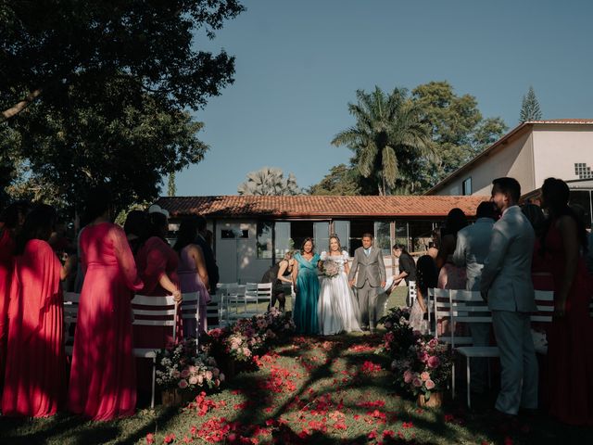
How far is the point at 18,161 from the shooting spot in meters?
26.1

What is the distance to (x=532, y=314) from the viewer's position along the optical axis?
461 cm

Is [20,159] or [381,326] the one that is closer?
[381,326]

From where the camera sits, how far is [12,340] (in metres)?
4.41

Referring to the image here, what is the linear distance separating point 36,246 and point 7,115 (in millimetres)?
7445

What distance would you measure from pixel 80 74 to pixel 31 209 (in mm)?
8112

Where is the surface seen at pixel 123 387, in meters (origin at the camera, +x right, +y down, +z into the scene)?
(-1.56, 1.50, 4.40)

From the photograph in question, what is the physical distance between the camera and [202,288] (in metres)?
6.18

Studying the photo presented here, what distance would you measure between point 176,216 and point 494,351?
21953mm

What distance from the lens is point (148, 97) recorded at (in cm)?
1443

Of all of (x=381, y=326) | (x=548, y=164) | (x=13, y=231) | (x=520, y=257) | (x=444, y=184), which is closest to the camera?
(x=520, y=257)

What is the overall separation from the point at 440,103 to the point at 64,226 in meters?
49.1

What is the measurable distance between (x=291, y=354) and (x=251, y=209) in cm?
1797

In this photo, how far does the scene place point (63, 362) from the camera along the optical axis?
4586 mm

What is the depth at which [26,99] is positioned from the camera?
10680 millimetres

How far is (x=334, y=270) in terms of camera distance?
10.0 meters

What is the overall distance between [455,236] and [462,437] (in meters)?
2.43

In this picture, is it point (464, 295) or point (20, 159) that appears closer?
point (464, 295)

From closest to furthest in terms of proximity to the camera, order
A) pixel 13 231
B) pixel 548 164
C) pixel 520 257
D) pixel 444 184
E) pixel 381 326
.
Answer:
pixel 520 257
pixel 13 231
pixel 381 326
pixel 548 164
pixel 444 184

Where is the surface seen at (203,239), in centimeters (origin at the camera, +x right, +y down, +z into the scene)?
(-140, 26, 729)

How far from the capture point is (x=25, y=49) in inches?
432

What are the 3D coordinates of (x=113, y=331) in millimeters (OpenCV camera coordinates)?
(-1646, 979, 4375)

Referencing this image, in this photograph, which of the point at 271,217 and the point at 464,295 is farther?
the point at 271,217
